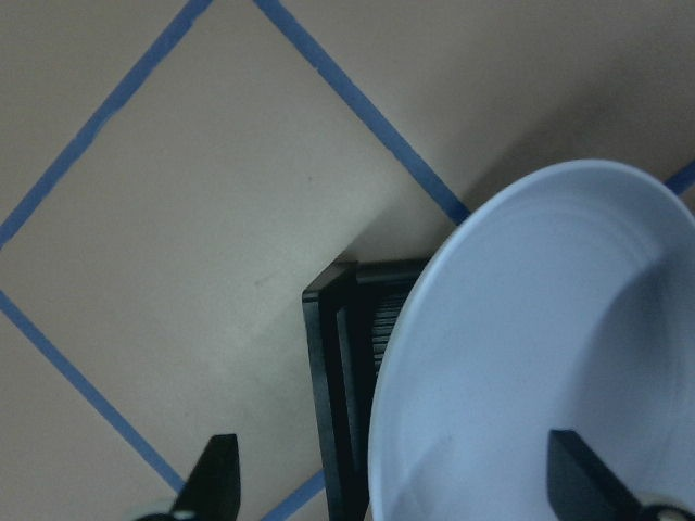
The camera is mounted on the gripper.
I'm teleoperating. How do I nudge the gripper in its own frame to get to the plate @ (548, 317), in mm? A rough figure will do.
right: 72; up: 28; forward: 59
